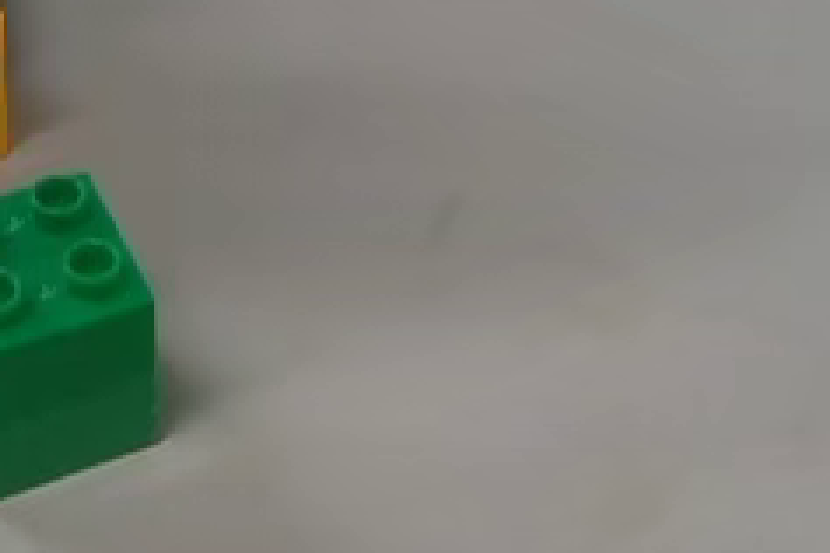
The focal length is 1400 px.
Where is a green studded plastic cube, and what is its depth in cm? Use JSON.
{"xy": [50, 334], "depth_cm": 20.1}
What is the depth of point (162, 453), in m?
0.23
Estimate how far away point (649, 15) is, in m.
0.32
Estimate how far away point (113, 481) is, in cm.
22.1
